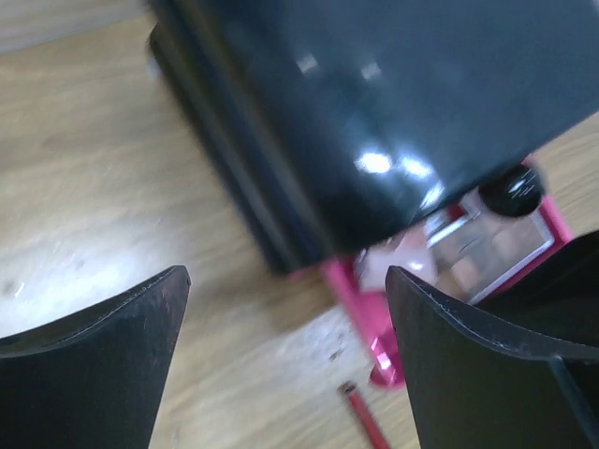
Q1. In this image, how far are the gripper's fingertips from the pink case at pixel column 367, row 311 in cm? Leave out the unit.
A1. 8.8

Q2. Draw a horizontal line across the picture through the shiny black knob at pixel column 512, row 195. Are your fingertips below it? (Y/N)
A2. Y

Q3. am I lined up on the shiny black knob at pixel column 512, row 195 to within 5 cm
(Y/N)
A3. N

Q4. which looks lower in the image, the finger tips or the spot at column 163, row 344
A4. the spot at column 163, row 344

